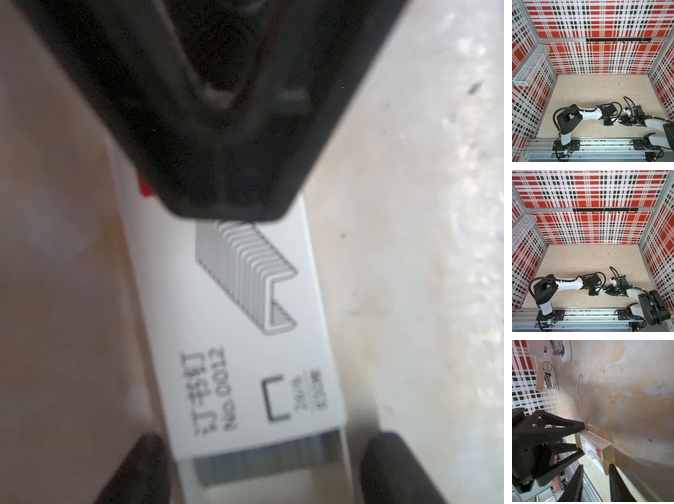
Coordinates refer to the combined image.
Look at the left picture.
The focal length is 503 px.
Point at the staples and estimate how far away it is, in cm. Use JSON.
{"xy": [262, 461], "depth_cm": 9.2}
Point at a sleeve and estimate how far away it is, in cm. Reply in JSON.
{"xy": [230, 326], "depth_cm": 8.3}
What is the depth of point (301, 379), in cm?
8.5
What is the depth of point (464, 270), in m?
0.098
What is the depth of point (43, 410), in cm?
10.1
